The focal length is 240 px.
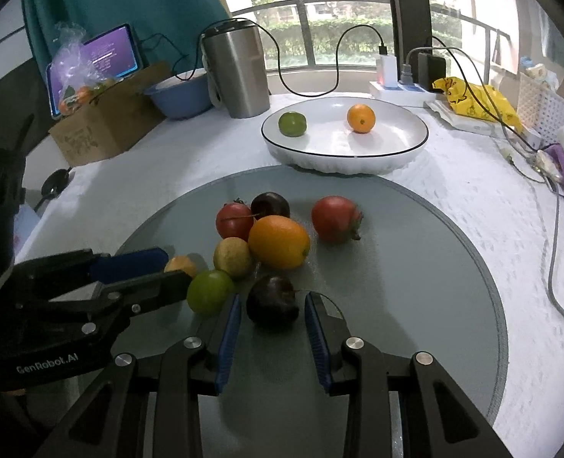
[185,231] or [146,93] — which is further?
[146,93]

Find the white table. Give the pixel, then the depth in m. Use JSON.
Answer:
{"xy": [466, 186], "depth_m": 0.171}

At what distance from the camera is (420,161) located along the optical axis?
20.5 centimetres

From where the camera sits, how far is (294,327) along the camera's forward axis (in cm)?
12.2

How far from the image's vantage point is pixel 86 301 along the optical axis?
7.7cm

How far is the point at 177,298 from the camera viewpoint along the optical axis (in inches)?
4.85

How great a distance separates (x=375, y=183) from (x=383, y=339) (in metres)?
0.130

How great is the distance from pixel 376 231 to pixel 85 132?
0.524m

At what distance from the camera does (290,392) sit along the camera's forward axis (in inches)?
3.84

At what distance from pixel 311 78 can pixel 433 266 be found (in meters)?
1.879

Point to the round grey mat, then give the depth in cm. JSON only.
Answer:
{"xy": [409, 277], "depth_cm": 12.8}

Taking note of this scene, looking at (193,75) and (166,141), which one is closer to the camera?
(166,141)

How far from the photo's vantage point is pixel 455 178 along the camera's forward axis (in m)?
0.181

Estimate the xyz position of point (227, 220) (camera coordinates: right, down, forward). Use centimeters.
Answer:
(-3.6, -0.6, 15.4)

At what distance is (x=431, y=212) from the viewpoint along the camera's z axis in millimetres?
157

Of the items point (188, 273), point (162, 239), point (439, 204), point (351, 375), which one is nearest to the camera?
point (351, 375)

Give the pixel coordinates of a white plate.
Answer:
(389, 148)

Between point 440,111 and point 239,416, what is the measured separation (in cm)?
40.3

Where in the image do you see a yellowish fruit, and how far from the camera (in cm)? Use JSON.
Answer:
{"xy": [233, 257], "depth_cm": 13.6}

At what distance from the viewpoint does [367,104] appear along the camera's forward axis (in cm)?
26.5

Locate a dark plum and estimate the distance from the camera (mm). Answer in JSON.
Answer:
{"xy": [272, 300], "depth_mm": 112}

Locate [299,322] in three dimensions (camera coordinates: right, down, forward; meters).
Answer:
(0.010, 0.052, 0.123)
